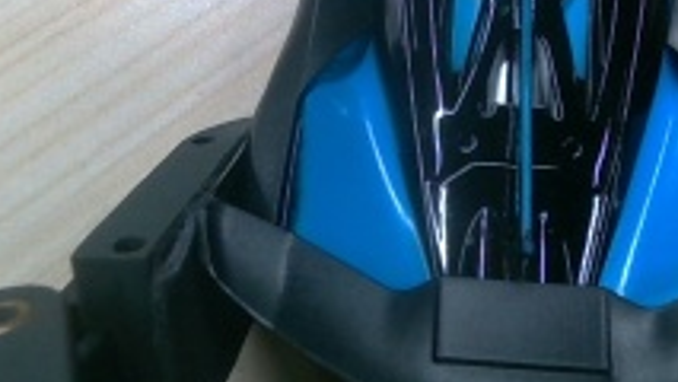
The estimated depth of the blue toy car located at [520, 55] from the camera is 2.9 inches.
Looking through the camera, pixel [11, 27] is about 5.3 inches away.
Between pixel [631, 249] and pixel [224, 62], the object deeper in the scene is pixel [224, 62].
